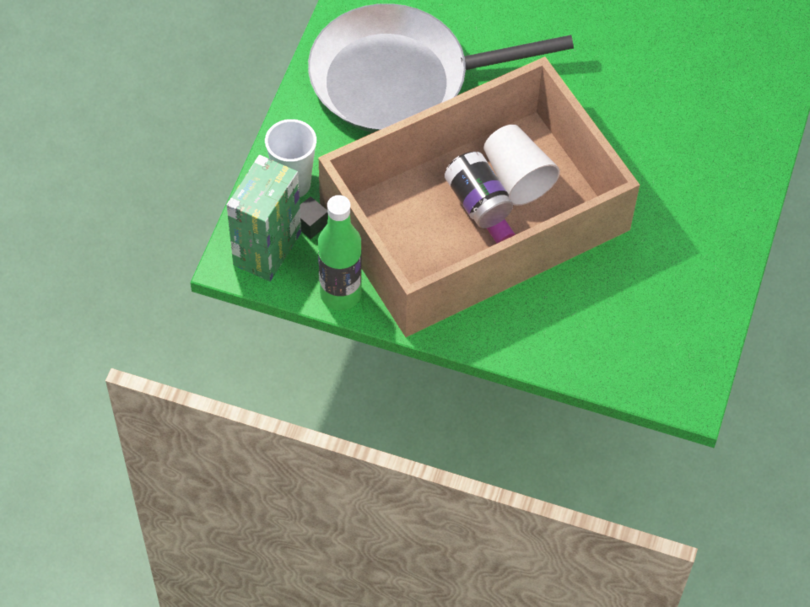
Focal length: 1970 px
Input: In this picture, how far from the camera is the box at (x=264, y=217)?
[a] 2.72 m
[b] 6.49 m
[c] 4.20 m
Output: [a]
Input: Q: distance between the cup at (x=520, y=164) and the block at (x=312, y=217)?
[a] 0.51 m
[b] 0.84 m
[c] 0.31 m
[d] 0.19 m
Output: [c]
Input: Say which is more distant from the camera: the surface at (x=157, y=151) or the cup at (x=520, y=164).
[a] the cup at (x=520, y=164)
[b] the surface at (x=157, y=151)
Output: [b]
